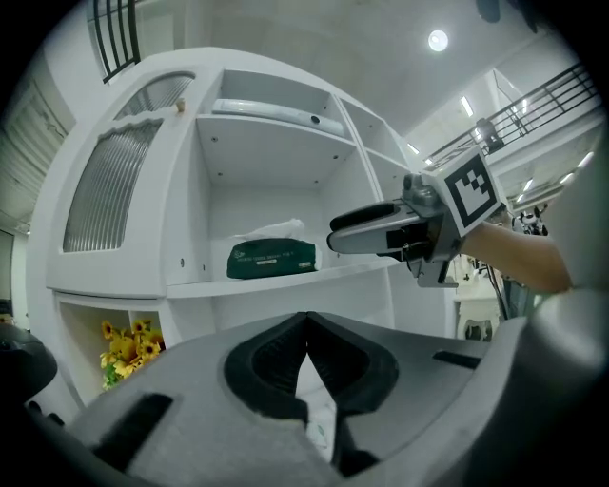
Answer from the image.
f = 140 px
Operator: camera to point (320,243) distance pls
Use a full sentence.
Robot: From where the picture was taken, point (320,243) is about 19.8 inches away.
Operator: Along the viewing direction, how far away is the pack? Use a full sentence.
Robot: From the lens, the pack is about 8.6 inches away.
